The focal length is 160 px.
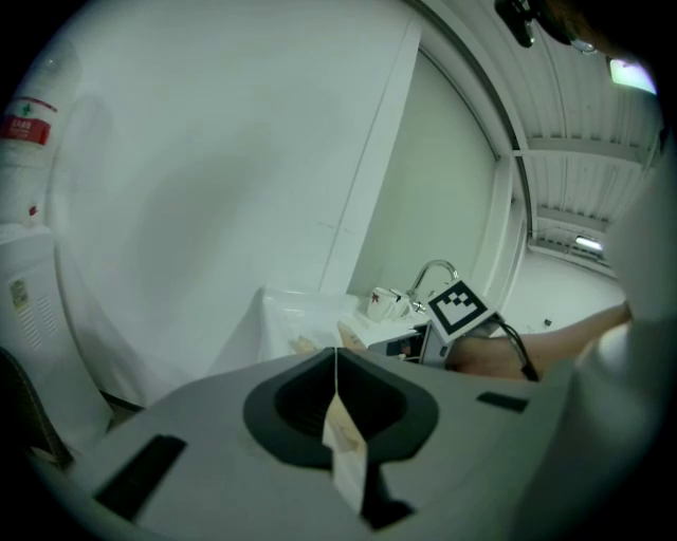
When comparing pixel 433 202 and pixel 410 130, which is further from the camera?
pixel 433 202

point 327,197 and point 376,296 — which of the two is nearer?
point 327,197

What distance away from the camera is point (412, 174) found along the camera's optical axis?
67.6 centimetres

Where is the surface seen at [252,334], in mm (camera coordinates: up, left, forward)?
(-187, 249, 416)

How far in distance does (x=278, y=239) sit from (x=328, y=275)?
174 mm

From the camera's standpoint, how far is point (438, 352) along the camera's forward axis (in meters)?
0.14

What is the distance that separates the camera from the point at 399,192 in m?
0.67

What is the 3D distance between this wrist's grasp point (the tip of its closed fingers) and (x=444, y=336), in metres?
0.11

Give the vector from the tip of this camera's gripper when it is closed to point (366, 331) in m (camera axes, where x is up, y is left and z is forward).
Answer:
(-0.122, -0.075, 0.329)

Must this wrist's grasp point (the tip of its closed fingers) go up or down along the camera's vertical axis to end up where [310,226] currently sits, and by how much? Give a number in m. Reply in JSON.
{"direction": "up", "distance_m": 0.169}

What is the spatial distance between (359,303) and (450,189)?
959 millimetres

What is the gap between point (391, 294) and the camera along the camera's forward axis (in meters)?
0.49

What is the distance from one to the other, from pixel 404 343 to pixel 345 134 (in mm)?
511

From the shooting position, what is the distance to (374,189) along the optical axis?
44.8 cm

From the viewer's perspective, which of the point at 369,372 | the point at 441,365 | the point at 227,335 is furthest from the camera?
the point at 227,335

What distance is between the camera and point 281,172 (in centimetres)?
33.8

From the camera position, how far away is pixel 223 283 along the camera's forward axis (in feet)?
1.16

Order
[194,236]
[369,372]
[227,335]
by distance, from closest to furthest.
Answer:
[369,372] < [194,236] < [227,335]

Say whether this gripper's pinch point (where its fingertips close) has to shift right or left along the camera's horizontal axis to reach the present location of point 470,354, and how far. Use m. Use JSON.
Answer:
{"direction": "right", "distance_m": 0.132}

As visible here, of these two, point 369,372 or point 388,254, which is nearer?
point 369,372

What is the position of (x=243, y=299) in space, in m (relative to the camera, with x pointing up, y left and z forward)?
(-0.077, 0.248, 0.384)

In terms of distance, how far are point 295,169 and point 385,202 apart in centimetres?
44.2

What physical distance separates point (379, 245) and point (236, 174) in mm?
592

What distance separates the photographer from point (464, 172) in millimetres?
880

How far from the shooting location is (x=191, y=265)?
30.7 cm

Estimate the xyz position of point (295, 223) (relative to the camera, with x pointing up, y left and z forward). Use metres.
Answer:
(0.120, 0.107, 0.389)

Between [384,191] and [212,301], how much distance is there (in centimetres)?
73.7
